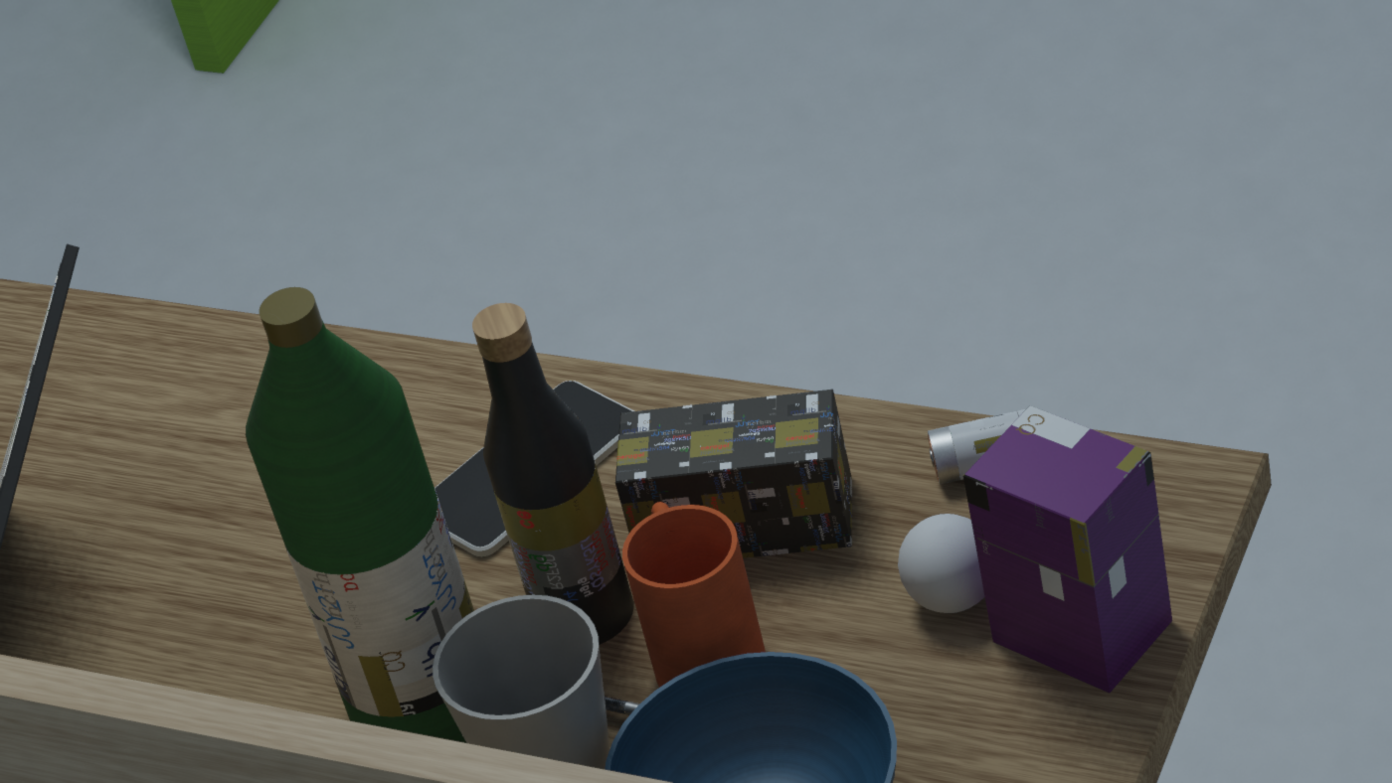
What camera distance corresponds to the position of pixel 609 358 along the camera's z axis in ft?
10.646

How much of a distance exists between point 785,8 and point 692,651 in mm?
1807

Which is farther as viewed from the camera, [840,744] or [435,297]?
[435,297]

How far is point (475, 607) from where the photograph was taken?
2.026m

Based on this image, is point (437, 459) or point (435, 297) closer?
point (437, 459)

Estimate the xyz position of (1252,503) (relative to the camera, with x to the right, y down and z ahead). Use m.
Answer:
(0.325, 0.065, 1.982)

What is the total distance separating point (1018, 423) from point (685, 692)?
23.6 centimetres

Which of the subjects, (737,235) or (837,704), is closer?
(837,704)

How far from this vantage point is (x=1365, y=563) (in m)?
2.867

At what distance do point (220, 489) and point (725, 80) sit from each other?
4.869 feet

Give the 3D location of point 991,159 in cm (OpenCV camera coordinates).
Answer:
(29.4, -23.0, 336.4)

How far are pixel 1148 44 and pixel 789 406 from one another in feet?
5.111

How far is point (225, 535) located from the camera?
6.938 ft

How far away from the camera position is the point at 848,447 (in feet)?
6.791

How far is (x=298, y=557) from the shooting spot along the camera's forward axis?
1.848m

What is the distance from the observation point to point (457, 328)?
3.320 m

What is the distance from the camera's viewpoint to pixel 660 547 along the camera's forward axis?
1927mm
